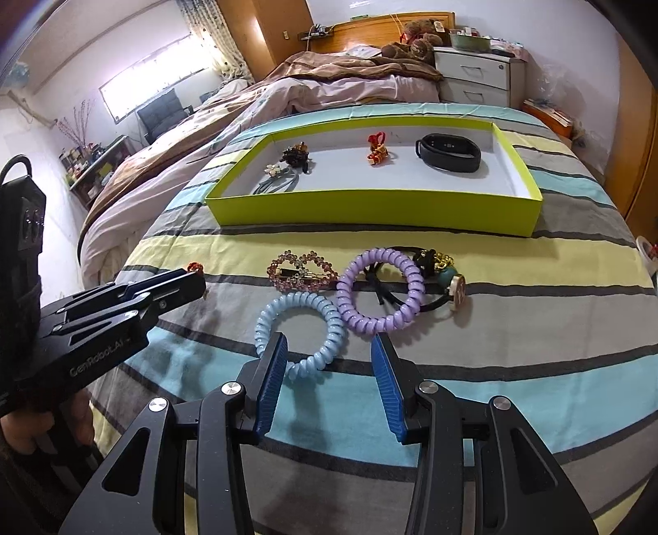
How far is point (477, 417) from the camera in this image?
2.50 inches

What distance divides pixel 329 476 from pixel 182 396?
0.10 meters

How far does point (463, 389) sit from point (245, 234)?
7.88 inches

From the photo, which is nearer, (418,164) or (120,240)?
(418,164)

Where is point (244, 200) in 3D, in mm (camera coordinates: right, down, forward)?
(-68, -62, 193)

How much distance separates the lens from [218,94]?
190.9 cm

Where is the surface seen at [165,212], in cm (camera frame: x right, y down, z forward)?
(-23.3, -9.2, 30.2)

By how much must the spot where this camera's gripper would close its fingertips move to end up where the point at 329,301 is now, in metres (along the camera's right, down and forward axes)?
(0.000, -0.022, 0.016)

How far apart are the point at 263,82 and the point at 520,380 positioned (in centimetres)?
233.9

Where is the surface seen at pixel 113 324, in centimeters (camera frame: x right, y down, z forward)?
(-9.9, 2.2, 8.5)

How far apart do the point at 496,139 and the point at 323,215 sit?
202 millimetres

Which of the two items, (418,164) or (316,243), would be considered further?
(418,164)

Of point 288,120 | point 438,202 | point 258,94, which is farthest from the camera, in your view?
point 258,94

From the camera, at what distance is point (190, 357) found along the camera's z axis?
0.489 feet

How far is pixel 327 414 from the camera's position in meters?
0.11

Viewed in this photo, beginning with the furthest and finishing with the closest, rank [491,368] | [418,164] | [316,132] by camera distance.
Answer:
1. [316,132]
2. [418,164]
3. [491,368]

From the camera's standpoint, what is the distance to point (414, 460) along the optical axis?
0.282ft

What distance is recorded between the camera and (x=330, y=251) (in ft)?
0.58

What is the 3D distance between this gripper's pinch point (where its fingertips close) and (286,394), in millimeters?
35

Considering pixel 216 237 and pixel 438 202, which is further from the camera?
pixel 216 237

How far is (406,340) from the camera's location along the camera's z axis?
0.409 feet

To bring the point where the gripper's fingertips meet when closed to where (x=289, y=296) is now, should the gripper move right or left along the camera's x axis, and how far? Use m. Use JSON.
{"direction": "left", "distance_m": 0.024}

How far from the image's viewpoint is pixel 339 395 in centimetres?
11.6

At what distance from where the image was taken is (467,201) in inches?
5.39

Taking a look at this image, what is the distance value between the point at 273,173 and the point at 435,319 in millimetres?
210

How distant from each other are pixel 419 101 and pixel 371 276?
3.878 feet

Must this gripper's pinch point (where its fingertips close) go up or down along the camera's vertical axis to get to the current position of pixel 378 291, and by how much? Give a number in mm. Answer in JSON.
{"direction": "up", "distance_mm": 28}
